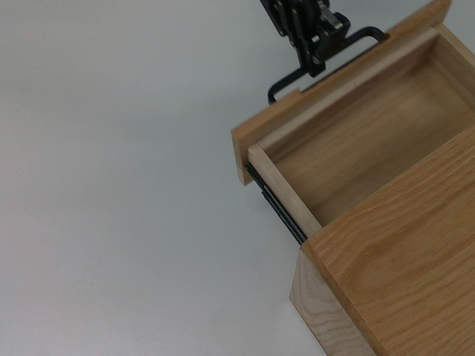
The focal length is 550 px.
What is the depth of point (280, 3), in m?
0.59
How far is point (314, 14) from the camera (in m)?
0.56
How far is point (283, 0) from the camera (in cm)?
59.1
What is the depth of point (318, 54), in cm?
60.5
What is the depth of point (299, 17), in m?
0.58
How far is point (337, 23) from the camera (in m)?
0.56
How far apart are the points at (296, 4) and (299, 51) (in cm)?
7.5
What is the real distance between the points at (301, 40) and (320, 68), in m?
0.04
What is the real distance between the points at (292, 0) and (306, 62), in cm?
9.7
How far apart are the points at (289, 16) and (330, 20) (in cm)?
6.3
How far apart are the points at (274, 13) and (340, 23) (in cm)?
10.3
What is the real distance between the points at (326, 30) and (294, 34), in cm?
7.3
